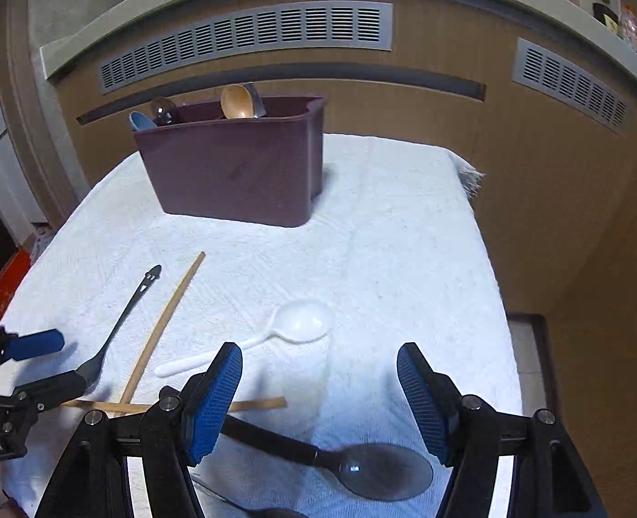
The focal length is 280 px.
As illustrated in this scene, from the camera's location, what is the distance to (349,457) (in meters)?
0.122

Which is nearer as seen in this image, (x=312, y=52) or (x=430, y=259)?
(x=430, y=259)

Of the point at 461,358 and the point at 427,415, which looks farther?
the point at 461,358

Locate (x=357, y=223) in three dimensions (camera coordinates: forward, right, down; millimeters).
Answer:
(259, 36, -33)

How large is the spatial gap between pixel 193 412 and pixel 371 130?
0.448 metres

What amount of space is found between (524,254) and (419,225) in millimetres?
445

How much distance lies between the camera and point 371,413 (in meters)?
0.142

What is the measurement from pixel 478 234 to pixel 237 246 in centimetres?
23.3

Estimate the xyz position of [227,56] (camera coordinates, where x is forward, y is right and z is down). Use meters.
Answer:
(0.355, -0.148, -0.335)

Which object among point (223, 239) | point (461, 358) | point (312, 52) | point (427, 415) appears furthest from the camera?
point (312, 52)

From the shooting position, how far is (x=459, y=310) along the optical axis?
0.188 m

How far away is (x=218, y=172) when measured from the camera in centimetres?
22.9

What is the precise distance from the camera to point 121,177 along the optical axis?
1.206 ft

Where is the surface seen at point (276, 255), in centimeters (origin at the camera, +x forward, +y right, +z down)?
(23.3, -3.5, -0.3)

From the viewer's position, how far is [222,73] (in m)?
0.384

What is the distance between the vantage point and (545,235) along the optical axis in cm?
45.8

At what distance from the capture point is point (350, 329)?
182 millimetres

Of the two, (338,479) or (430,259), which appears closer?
(338,479)

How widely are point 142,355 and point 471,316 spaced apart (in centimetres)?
24.4

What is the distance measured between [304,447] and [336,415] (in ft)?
0.087

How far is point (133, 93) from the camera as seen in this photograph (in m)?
0.406

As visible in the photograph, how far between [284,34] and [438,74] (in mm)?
238

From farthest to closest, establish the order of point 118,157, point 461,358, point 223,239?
1. point 118,157
2. point 223,239
3. point 461,358
